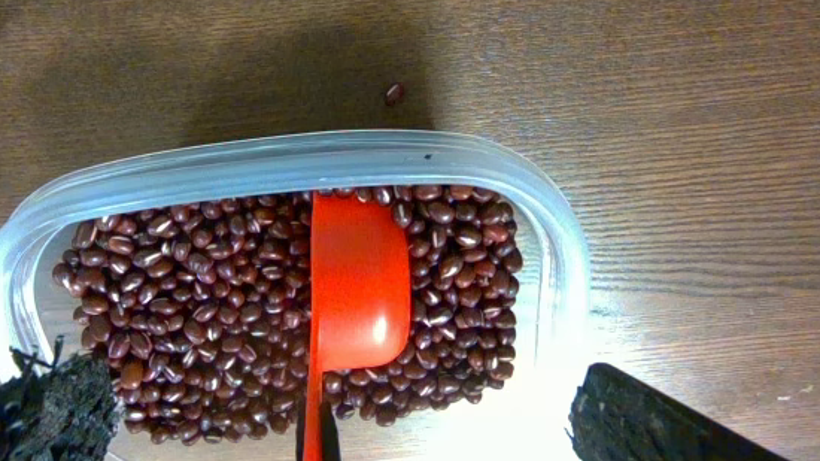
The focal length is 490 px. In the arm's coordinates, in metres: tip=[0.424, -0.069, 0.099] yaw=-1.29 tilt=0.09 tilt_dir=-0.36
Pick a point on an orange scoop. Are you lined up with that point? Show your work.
Orange scoop: pixel (360, 243)
Where the gripper would land: (343, 277)
Gap right in the picture: about 0.004 m
Gap up in the picture: about 0.007 m
Picture right, in the arm's axes = (cos(yaw), sin(yaw)) = (cos(-1.29), sin(-1.29)) = (0.277, -0.961)
Picture up, in the arm's axes = (-sin(yaw), cos(yaw)) = (0.961, 0.277)
Move = gap right * picture right + gap up * picture up = 0.004 * (0.277, -0.961) + 0.007 * (0.961, 0.277) = (0.008, -0.002) m
Goal = tip + move = (0.424, -0.069) + (0.008, -0.002) = (0.432, -0.071) m
Distance to move = sqrt(0.008^2 + (-0.002)^2) = 0.008 m
Lined up (within 0.02 m)? 0.008 < 0.02, so yes
